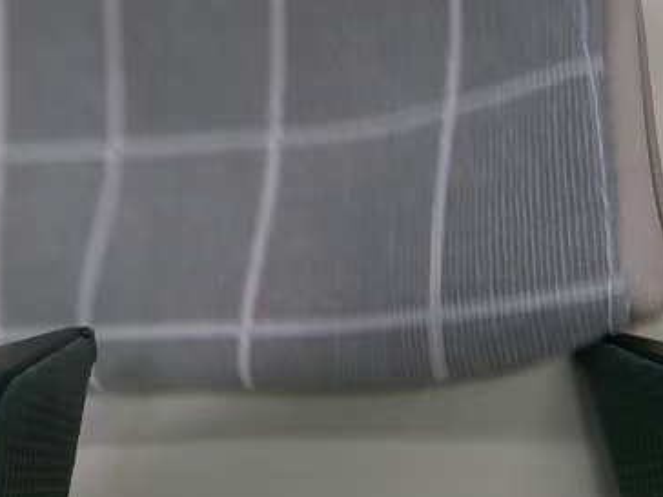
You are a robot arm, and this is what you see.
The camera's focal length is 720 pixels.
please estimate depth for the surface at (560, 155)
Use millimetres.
around 106 millimetres

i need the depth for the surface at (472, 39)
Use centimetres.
around 11.7 centimetres

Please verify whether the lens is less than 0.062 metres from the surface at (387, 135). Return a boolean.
false

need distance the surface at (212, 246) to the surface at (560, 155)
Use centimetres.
around 5.6 centimetres

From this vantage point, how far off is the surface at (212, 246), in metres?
around 0.122 metres

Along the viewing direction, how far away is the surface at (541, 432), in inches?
around 3.9 inches

